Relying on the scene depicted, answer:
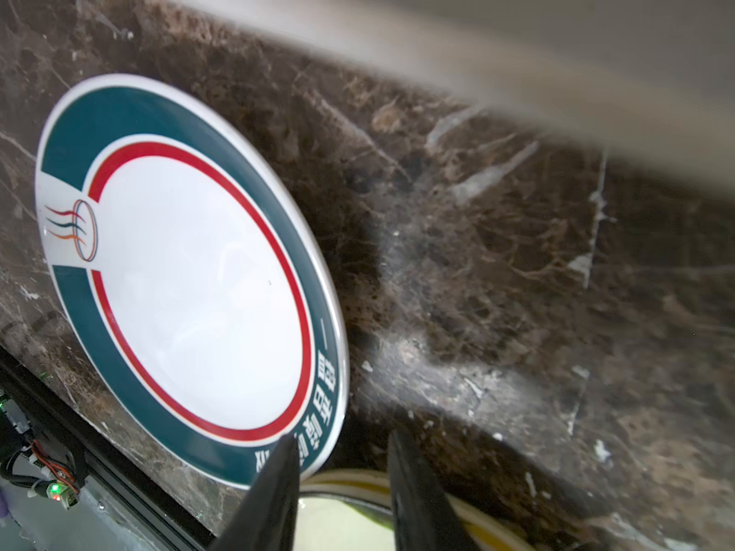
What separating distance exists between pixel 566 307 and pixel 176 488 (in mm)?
298

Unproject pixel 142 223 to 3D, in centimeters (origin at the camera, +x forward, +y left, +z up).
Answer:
(13.7, 10.6, 2.3)

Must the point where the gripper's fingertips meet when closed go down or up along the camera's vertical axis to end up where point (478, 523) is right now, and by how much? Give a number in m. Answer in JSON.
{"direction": "down", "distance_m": 0.028}

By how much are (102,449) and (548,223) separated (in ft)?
1.284

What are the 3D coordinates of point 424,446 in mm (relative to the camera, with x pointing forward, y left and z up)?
(129, -23, -66)

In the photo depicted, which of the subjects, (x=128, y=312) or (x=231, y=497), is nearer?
(x=128, y=312)

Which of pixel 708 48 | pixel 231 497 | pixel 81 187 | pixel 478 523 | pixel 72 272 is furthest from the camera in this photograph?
pixel 231 497

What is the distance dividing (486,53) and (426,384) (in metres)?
0.098

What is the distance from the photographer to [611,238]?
0.274 ft

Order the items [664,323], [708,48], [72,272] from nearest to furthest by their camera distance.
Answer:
[708,48], [664,323], [72,272]

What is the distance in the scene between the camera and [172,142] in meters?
0.109

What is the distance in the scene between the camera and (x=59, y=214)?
5.71 inches

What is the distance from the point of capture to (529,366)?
0.335 feet

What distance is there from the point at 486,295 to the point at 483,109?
0.164 ft

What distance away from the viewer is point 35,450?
0.297 meters

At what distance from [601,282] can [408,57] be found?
7.7 cm

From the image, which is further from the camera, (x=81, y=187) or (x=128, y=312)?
(x=128, y=312)

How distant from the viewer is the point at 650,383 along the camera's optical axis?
0.092 m

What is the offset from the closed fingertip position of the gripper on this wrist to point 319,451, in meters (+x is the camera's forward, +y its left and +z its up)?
(0.030, 0.011, -0.017)

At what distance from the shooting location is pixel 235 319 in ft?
0.449

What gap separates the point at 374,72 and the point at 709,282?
9.8cm

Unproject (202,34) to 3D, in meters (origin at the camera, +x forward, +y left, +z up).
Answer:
(0.103, 0.058, 0.079)

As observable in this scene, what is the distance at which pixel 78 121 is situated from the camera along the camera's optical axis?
0.373ft

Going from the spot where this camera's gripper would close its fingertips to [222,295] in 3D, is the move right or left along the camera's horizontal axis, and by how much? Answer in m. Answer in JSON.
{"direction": "left", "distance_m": 0.058}

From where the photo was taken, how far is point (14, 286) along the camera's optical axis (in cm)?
22.8

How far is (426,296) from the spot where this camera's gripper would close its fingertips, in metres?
0.053
